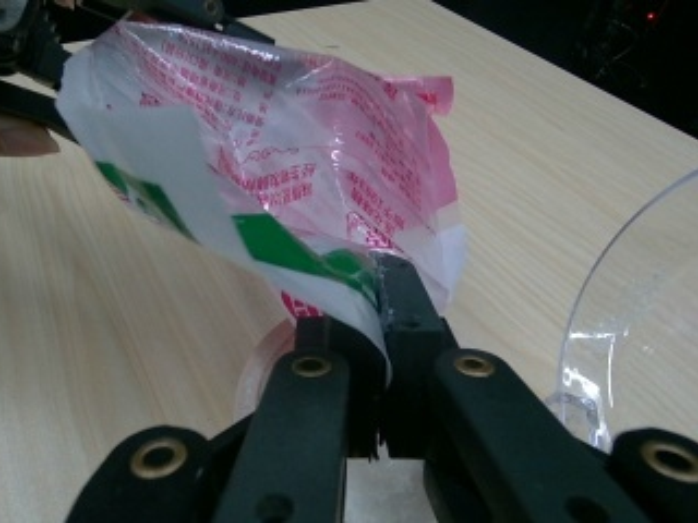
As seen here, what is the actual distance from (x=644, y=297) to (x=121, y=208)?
294 millimetres

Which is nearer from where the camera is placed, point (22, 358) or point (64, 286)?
point (22, 358)

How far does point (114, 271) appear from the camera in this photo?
0.27 meters

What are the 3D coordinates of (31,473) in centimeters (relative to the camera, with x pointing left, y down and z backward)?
(13.4, 9.0, -19.2)

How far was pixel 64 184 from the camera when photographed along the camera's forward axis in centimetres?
31.6

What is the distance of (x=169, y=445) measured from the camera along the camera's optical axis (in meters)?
0.06

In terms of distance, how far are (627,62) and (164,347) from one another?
202.2 cm

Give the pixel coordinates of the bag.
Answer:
(299, 153)

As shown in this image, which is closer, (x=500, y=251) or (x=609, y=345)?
(x=609, y=345)

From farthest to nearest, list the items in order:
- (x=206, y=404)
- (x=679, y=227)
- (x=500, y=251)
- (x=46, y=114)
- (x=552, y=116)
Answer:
(x=552, y=116) → (x=500, y=251) → (x=206, y=404) → (x=46, y=114) → (x=679, y=227)

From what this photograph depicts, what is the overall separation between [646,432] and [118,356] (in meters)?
0.23

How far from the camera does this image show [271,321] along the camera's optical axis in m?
0.26

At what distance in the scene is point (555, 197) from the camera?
37.1 centimetres

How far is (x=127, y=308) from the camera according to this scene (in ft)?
0.83

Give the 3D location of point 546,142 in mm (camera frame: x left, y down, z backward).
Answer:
(-173, -105, -426)

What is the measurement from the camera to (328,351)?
0.256 ft

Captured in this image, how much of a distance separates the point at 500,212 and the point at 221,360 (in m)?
0.23

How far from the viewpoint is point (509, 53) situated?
560 mm
